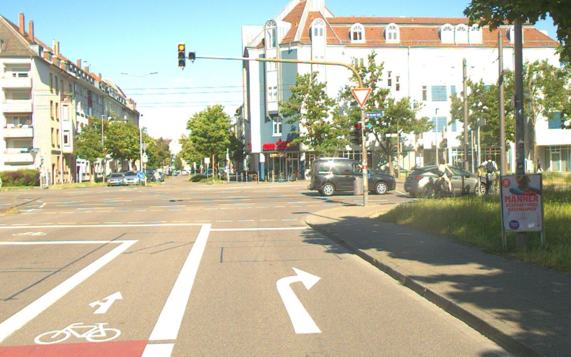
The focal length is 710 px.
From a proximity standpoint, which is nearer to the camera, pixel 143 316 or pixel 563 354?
pixel 563 354

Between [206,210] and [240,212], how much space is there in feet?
6.83

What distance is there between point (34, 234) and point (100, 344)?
13005 millimetres

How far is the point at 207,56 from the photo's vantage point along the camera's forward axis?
27392 millimetres

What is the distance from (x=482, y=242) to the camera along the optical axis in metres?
12.4

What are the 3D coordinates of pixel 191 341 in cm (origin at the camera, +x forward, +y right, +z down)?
(671, -87, 145)

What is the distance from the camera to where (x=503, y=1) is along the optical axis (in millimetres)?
8520

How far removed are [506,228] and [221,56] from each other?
58.6 ft

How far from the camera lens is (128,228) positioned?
20512 millimetres

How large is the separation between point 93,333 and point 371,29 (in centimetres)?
7534

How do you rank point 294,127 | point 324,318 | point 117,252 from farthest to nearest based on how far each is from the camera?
point 294,127 > point 117,252 > point 324,318

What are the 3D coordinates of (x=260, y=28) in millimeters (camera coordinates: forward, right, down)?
(79842, -2795, -16016)

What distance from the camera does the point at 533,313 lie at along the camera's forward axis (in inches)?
269

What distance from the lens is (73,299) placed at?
912 cm

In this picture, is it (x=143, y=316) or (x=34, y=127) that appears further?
(x=34, y=127)

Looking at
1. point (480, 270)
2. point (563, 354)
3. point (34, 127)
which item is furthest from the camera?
point (34, 127)

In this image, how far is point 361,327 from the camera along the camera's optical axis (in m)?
7.05

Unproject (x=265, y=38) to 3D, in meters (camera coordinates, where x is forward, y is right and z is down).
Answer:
(78.47, -2.23, -14.73)

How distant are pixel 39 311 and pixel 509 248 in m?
7.20

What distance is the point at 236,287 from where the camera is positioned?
968cm

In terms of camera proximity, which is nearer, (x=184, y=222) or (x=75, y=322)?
(x=75, y=322)

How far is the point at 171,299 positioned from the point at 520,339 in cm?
444

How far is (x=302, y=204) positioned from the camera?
29994 millimetres
